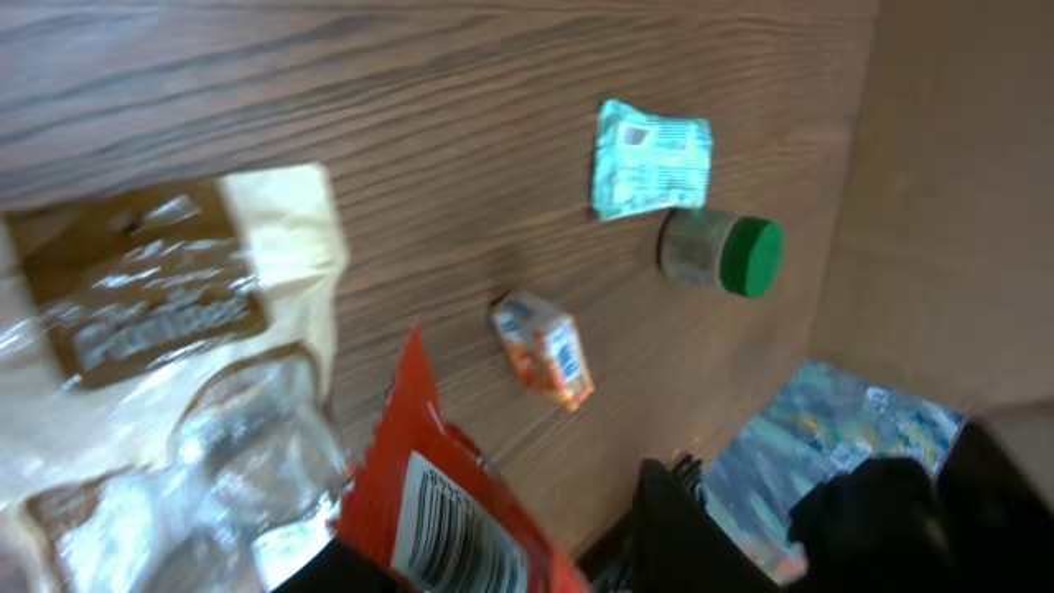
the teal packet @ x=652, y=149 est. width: 69 mm
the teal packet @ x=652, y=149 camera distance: 395 mm
